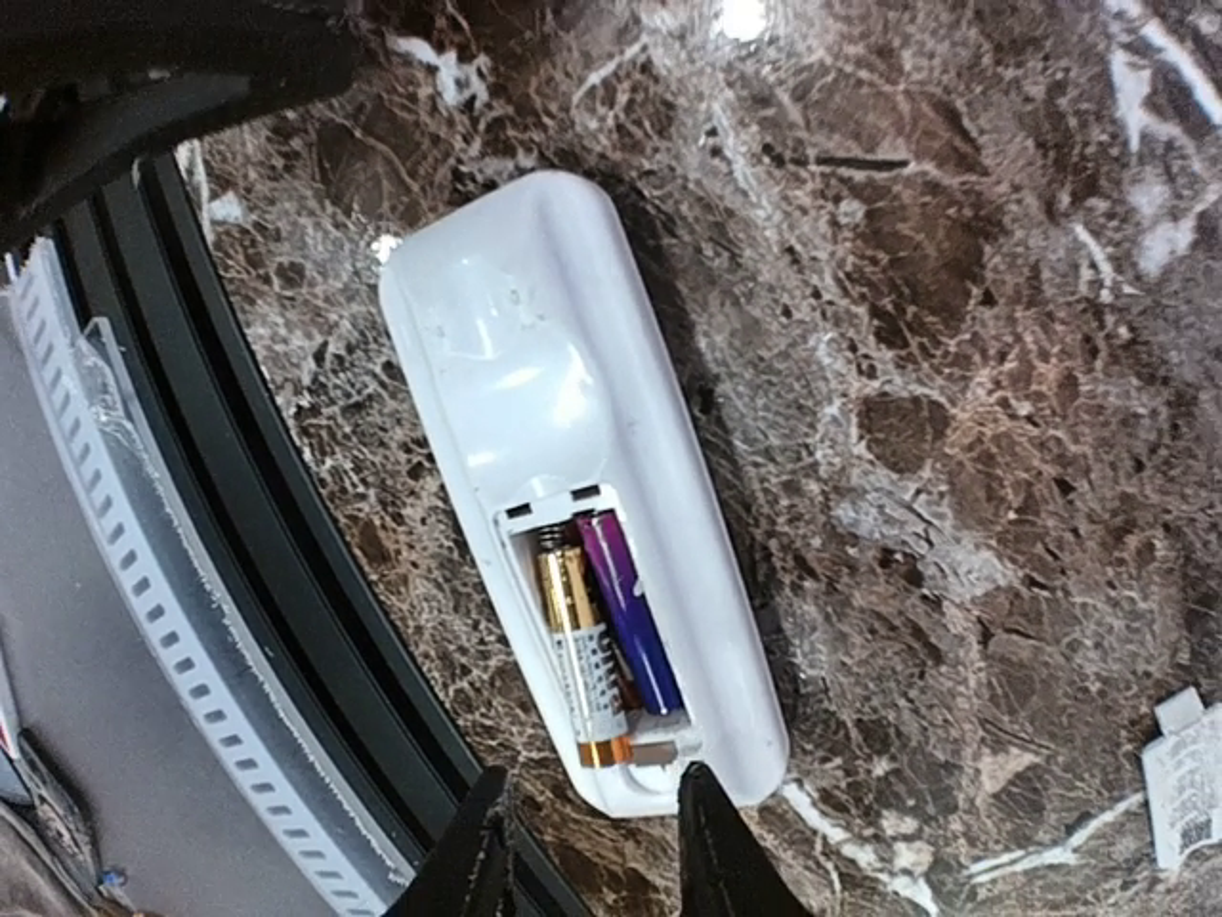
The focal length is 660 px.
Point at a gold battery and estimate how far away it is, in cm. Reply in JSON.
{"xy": [575, 621], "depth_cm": 11.7}
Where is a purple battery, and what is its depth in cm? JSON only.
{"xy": [604, 543], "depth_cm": 11.5}
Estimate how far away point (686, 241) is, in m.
0.116
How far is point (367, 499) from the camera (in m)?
0.153
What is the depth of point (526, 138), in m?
0.120
